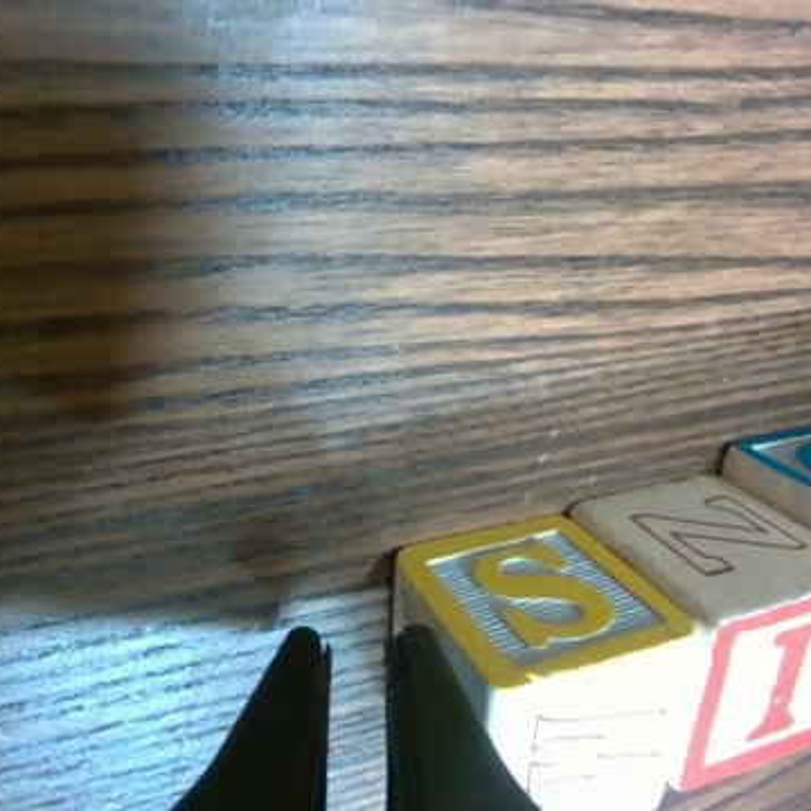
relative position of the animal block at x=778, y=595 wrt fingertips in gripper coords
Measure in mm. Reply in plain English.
55 millimeters to the right, 11 millimeters up and 1 millimeter forward to get there.
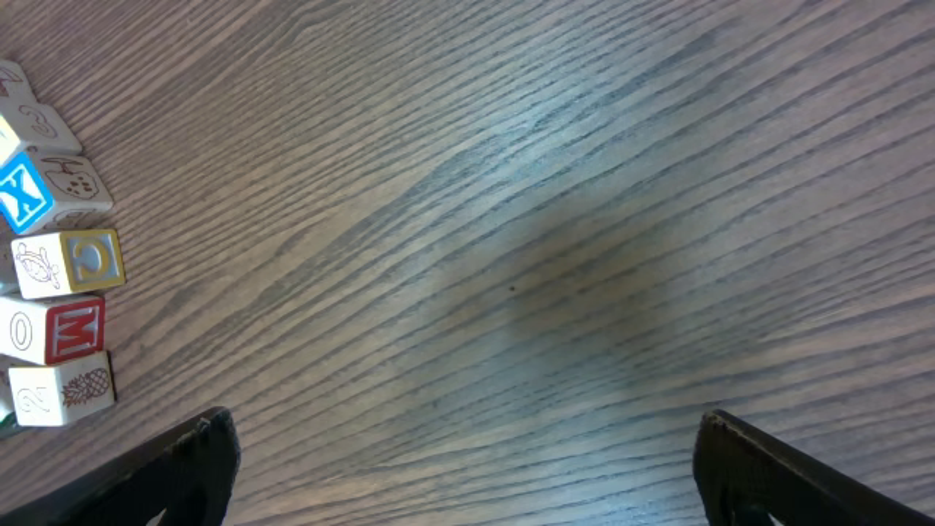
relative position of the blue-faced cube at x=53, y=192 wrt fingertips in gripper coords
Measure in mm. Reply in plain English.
193 millimeters to the left, 9 millimeters up and 140 millimeters forward to get there.
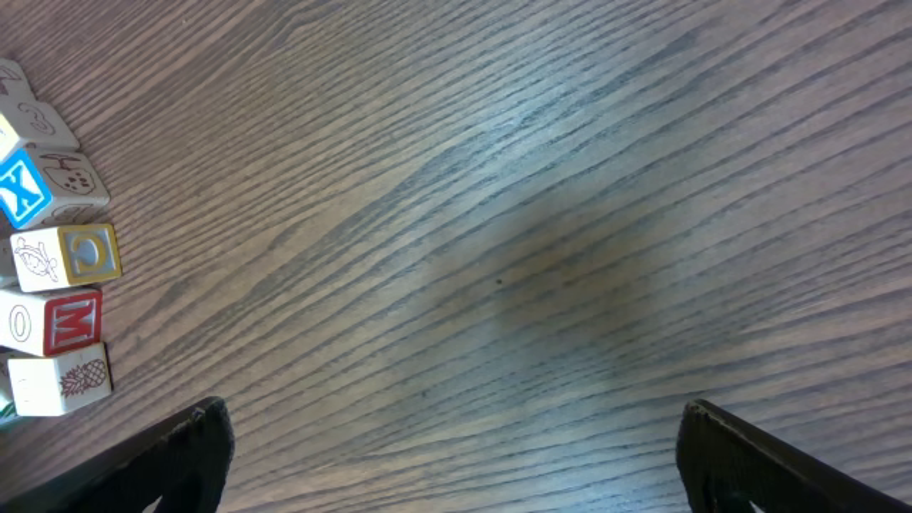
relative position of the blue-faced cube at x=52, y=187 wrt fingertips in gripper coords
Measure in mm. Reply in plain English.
193 millimeters to the left, 9 millimeters up and 141 millimeters forward to get there.
